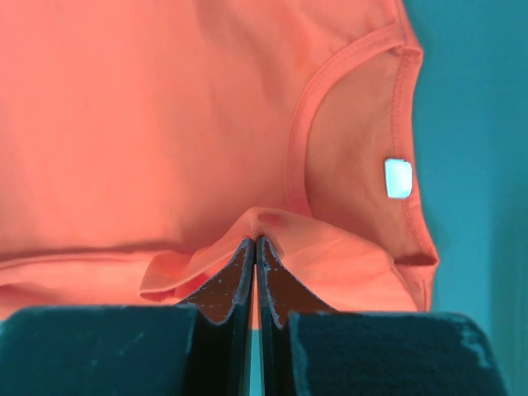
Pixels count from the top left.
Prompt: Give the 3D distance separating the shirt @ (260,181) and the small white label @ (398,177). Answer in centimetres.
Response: roughly 10.0 centimetres

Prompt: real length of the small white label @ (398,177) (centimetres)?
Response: It's about 2.8 centimetres long.

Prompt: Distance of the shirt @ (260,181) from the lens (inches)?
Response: 9.9 inches or so.

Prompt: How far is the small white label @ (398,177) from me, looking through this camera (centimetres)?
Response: 22.1 centimetres or so.

